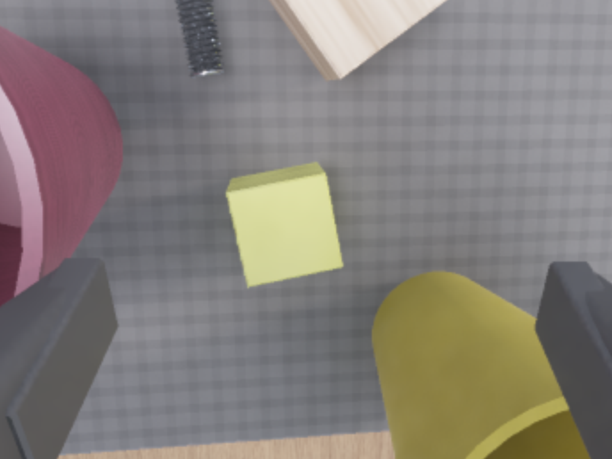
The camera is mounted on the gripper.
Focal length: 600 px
Input: What's the camera depth reading for the cube near (283,223)?
[a] 33 centimeters
[b] 18 centimeters
Output: [b]
Input: What's the camera depth reading for the spot at (564,2)?
[a] 20 centimeters
[b] 40 centimeters
[c] 77 centimeters
[d] 149 centimeters
Output: [a]
Input: What's the camera depth reading for the spot at (395,203)?
[a] 6 centimeters
[b] 11 centimeters
[c] 22 centimeters
Output: [c]
Input: What's the camera depth reading for the spot at (420,415)?
[a] 4 centimeters
[b] 14 centimeters
[c] 6 centimeters
[d] 9 centimeters
Output: [b]
Input: What's the camera depth reading for the spot at (411,171)?
[a] 44 centimeters
[b] 181 centimeters
[c] 89 centimeters
[d] 21 centimeters
Output: [d]
Input: What's the camera depth reading for the spot at (367,45)?
[a] 16 centimeters
[b] 8 centimeters
Output: [a]
Input: does the spot at (196,337) sit further than 10 centimeters away from the lens
[a] Yes
[b] No
Output: [a]
Input: Depth of the spot at (376,438) from the viewer?
[a] 117 centimeters
[b] 224 centimeters
Output: [a]
